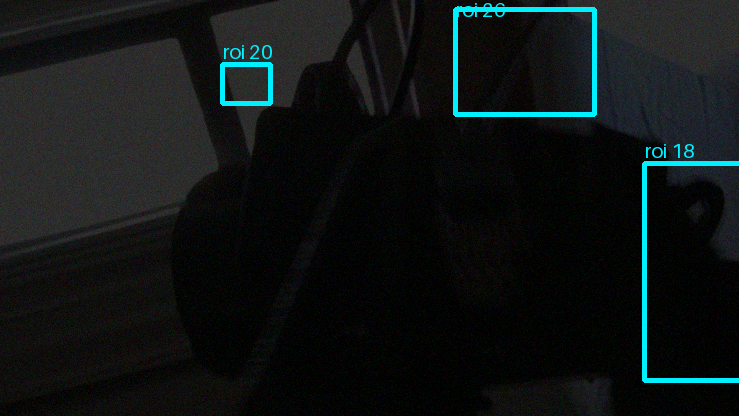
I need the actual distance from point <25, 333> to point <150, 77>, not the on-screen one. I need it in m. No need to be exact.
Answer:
1.1 m
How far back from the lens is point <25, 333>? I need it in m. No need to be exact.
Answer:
3.1 m
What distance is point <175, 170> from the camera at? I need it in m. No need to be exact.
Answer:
3.2 m
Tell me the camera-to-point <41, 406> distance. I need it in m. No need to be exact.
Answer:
3.3 m
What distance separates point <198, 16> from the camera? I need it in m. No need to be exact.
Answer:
2.9 m
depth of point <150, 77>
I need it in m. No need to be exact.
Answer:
3.0 m
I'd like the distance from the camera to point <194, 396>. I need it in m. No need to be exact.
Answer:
3.3 m
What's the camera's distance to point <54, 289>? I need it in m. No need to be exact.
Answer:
3.1 m
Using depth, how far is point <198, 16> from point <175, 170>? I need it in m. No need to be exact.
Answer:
0.6 m
